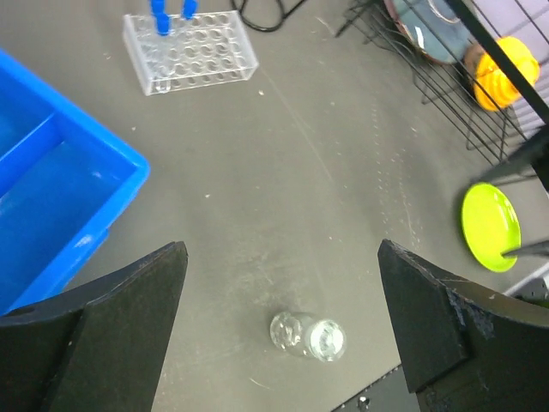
**Where along the depth axis is the blue cap at pixel (163, 19), counting from the camera in centimeters? Roughly is fine.**
31 cm.

**Give the lateral move that would center the gripper on the blue cap at pixel (163, 19). Give it in centimeters. Roughly is fine.**
11 cm left.

**Compute the lateral displacement of the blue bin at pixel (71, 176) from the center of the fingertips. Give it in centimeters. Roughly is fine.**
20 cm left.

